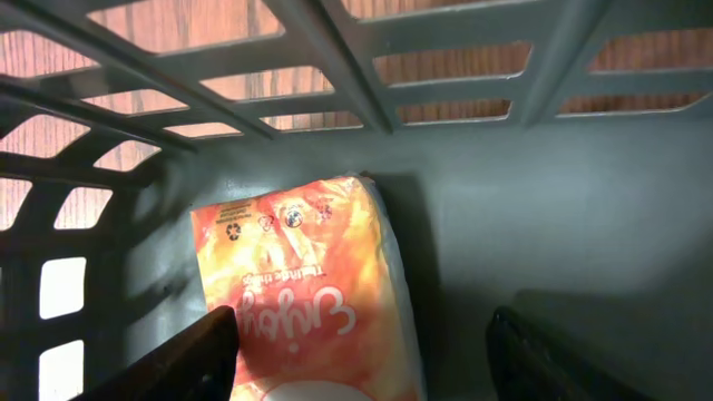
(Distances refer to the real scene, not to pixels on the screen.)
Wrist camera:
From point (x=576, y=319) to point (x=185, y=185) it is 12.9 centimetres.
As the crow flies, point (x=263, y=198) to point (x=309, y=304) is 3.0 centimetres.
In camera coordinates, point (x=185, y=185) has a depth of 12.6 centimetres.
